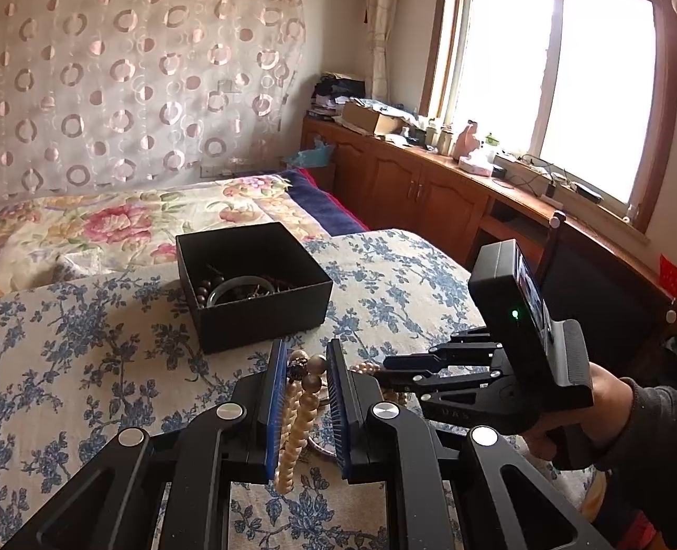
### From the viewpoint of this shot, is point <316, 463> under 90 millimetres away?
nope

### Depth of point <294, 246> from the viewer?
roughly 357 millimetres

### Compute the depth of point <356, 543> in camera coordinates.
roughly 159 millimetres

